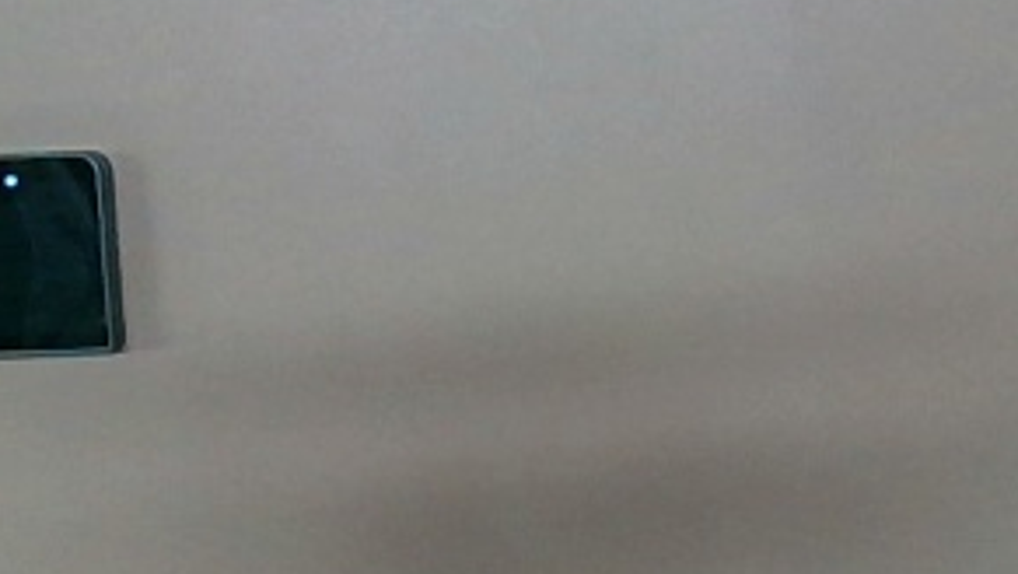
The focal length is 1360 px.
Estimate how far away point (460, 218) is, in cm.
56.3
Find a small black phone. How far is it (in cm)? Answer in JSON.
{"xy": [15, 222], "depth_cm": 55.7}
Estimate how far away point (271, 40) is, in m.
0.555
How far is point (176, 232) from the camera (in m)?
0.565
